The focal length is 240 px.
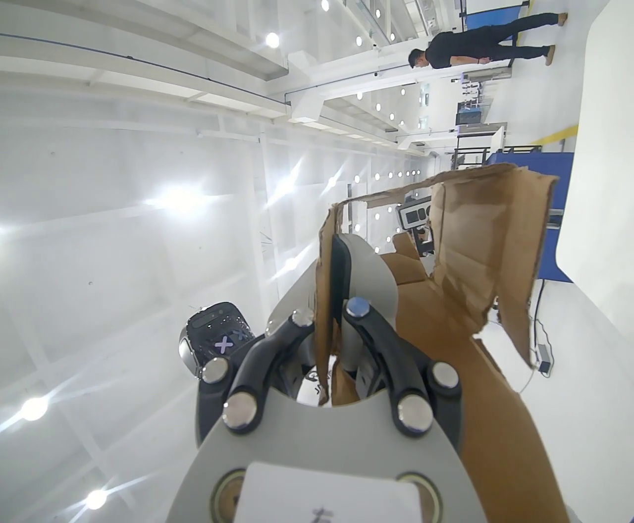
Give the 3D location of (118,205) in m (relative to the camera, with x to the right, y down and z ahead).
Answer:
(-2.480, -0.502, 2.701)

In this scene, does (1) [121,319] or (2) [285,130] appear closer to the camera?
(1) [121,319]

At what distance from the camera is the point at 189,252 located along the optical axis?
3373mm

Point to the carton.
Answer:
(474, 238)

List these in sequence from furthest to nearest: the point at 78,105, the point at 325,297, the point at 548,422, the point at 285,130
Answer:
the point at 285,130, the point at 78,105, the point at 548,422, the point at 325,297

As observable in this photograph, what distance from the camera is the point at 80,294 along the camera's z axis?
248.8cm

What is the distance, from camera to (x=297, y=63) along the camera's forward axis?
383.0 centimetres

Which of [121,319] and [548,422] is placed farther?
[121,319]

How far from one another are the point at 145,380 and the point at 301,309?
4.177 metres

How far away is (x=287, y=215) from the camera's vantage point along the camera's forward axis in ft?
15.161

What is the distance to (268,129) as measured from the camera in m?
4.157

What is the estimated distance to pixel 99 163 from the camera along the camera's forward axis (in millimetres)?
2518

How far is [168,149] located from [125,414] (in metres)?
3.558

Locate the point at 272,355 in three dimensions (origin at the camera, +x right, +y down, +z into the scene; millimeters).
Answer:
(-16, 34, 74)

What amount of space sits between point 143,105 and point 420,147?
21.119ft

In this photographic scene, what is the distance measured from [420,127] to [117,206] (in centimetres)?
683.4

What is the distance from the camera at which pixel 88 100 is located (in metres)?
2.351

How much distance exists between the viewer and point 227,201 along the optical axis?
146.51 inches
